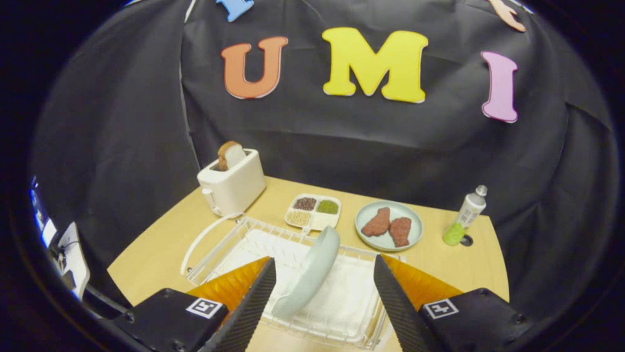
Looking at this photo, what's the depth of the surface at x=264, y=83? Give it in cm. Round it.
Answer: 70 cm
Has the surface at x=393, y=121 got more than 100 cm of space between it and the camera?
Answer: no
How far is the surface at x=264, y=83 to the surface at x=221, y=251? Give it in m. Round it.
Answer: 0.69 m
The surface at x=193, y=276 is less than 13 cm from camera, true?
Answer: no
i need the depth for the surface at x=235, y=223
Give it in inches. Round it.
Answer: 22 in
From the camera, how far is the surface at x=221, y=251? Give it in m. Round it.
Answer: 0.46 m
